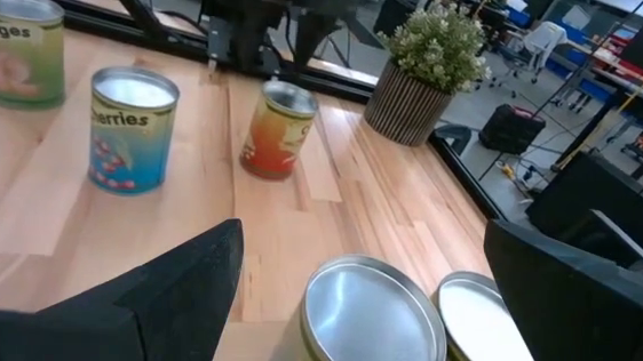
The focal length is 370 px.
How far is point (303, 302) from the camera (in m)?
0.160
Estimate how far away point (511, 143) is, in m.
3.364
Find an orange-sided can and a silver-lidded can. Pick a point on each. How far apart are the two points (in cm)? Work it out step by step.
Orange-sided can: at (285, 113), depth ~ 39.1 cm
Silver-lidded can: at (364, 328), depth ~ 16.1 cm
Gap in the image plane ~ 14.3 cm
Depth gap = 39.1 - 16.1 = 23.0 cm
Straight-line distance = sqrt(gap in the image plane**2 + depth gap**2) = sqrt(14.3**2 + 23.0**2) = 27.1 cm
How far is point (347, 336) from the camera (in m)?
0.155
